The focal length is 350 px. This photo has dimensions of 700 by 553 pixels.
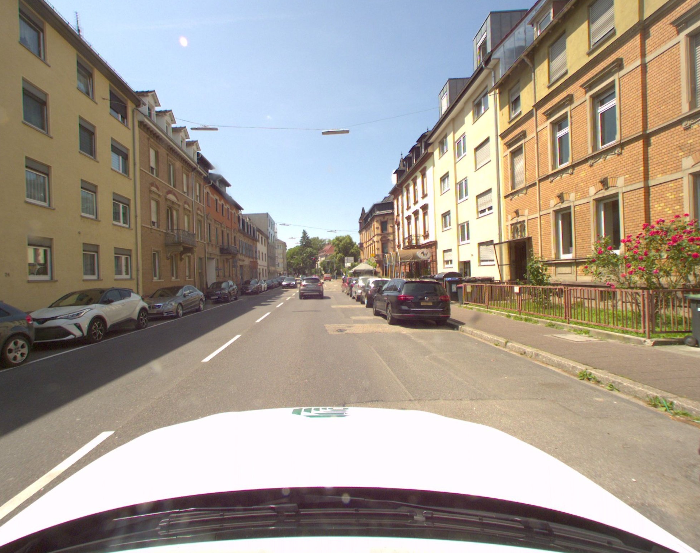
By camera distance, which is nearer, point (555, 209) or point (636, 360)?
point (636, 360)

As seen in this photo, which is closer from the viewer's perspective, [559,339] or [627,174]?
[559,339]

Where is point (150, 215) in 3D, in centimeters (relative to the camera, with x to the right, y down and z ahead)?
(-1236, -370, 2025)

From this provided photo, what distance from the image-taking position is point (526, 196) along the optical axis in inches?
636

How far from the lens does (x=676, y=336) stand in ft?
24.1

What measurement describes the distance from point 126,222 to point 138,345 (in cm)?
1310

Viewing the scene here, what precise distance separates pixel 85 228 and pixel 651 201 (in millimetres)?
20224

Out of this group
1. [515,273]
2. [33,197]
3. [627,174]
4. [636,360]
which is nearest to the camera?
[636,360]

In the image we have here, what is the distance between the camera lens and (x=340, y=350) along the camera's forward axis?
7.35 m

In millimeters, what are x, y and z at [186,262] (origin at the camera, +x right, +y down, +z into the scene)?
(-13085, -1114, 26488)

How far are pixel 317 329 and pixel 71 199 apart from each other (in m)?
12.0

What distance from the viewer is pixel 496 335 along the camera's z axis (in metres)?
8.74

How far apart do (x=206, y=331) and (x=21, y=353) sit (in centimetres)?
441

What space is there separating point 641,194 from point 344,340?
9.28 meters

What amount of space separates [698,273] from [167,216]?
2535 cm

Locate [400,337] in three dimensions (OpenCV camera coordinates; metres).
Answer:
(1.18, 1.49, 8.75)

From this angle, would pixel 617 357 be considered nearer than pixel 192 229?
Yes

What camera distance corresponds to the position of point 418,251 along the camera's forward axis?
1189 inches

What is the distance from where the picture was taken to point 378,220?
185 ft

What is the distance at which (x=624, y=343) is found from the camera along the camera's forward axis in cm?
730

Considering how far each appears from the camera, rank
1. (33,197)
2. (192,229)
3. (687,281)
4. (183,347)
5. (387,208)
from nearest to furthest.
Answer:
(183,347) → (687,281) → (33,197) → (192,229) → (387,208)

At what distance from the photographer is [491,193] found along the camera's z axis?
19560mm

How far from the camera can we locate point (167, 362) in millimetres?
6292
